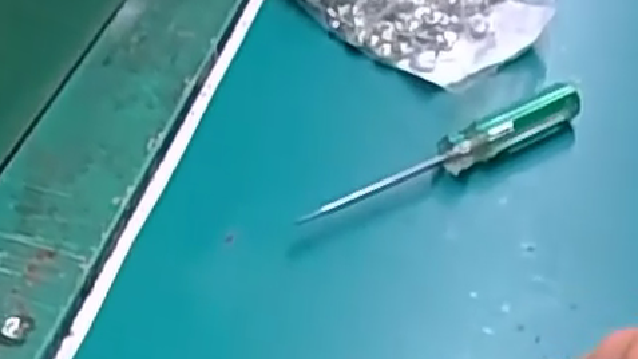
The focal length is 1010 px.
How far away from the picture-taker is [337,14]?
1.352 ft

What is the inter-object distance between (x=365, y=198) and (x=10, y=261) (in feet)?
0.375

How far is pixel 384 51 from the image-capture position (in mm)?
398

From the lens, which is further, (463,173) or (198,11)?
(198,11)

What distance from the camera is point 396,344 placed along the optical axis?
0.292 m

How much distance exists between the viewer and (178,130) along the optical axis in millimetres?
363

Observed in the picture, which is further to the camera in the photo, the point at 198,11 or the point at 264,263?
the point at 198,11

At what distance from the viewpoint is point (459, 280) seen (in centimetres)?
31.1

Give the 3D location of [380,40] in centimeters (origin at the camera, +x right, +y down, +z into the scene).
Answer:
(2.4, -5.5, 40.1)

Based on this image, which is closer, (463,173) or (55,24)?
(463,173)

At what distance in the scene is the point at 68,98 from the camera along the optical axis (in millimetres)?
378

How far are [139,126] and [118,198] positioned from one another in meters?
0.039

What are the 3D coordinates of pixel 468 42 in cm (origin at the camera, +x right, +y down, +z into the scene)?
(5.9, -5.4, 40.1)

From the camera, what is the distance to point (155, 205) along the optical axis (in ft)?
1.105

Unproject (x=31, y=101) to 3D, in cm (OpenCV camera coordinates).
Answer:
(-11.2, -3.1, 39.0)

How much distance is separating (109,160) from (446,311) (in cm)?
12.8

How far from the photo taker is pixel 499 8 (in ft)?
1.344

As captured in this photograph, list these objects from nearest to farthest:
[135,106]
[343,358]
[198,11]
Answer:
[343,358] → [135,106] → [198,11]

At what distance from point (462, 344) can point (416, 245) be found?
0.137 ft

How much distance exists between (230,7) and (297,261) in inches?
5.82

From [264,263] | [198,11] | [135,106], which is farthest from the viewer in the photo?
[198,11]

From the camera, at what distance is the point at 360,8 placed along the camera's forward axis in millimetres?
410

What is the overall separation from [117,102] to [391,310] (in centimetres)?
13.8
